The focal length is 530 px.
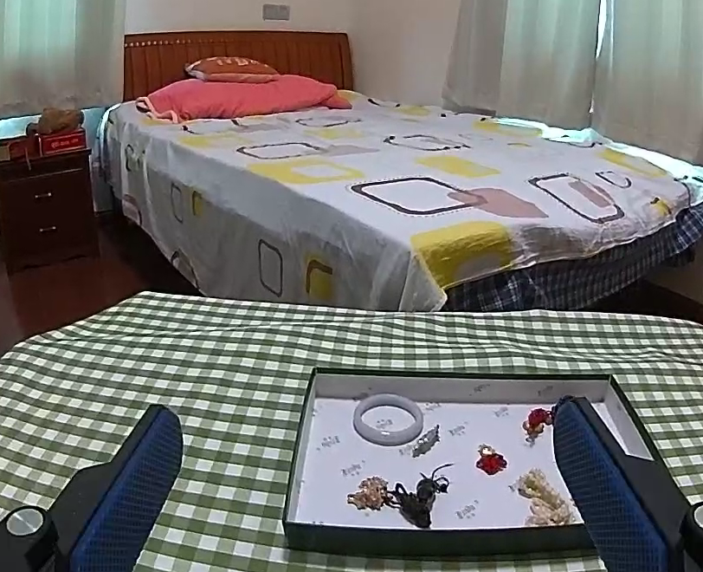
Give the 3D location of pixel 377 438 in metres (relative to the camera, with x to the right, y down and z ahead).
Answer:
(0.025, 0.146, 0.495)

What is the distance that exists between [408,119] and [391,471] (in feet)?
6.256

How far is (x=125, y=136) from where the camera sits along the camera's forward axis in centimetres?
197.5

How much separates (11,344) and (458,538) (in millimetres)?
1645

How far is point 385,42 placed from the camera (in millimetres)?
2767

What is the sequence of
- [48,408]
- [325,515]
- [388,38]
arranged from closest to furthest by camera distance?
[325,515]
[48,408]
[388,38]

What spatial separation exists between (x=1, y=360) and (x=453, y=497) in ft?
1.825

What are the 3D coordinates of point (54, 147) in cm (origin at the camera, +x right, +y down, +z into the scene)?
(-124.6, -56.5, 192.0)

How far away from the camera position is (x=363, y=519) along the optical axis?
40.6 cm

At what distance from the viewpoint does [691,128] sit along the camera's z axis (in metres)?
1.504

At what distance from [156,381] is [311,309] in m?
0.284

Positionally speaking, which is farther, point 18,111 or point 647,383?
point 18,111

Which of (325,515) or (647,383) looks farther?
(647,383)

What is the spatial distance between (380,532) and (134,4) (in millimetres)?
2660

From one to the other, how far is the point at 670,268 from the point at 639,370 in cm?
148.4

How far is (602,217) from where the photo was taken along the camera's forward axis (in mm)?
1193

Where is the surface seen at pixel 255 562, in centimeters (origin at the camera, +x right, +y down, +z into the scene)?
(-7.4, 21.1, 36.3)

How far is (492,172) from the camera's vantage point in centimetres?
130.7

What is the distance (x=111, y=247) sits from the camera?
2.242 metres

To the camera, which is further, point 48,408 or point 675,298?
point 675,298

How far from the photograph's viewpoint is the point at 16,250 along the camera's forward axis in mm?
1938

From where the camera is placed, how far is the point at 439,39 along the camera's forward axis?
246.9 centimetres

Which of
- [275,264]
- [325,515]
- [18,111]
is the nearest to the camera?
[325,515]
